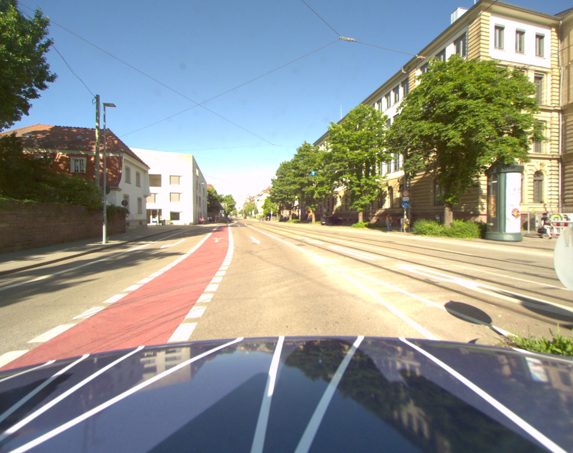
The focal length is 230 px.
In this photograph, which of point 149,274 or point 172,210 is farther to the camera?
point 172,210

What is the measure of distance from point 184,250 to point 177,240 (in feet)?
18.2

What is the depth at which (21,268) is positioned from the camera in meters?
8.22

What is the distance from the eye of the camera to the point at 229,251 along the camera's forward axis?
1164cm

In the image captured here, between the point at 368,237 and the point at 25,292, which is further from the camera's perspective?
the point at 368,237

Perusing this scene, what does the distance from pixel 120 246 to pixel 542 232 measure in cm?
2638

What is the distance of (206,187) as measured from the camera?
6968 centimetres

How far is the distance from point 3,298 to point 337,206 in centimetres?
4518

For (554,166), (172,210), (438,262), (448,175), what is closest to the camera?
(438,262)

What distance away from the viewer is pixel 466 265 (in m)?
7.79

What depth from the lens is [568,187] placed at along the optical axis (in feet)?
71.1

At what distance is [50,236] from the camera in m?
12.9

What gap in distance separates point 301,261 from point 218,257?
12.1 feet

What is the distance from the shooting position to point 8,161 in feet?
45.5

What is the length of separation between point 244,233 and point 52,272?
15.1 m

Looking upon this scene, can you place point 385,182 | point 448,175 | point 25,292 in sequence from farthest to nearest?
point 385,182, point 448,175, point 25,292

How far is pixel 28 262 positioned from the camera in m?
9.20

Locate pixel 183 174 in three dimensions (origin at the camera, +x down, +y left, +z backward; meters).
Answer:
(-10.12, 20.01, -44.48)

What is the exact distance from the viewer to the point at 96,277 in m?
7.21

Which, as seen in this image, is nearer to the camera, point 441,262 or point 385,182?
point 441,262

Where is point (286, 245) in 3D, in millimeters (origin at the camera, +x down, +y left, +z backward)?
(1047, 36, -13421)

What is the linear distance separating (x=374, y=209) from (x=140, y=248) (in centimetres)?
3087

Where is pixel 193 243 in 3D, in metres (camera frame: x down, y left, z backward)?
(1.10, 6.01, -14.95)
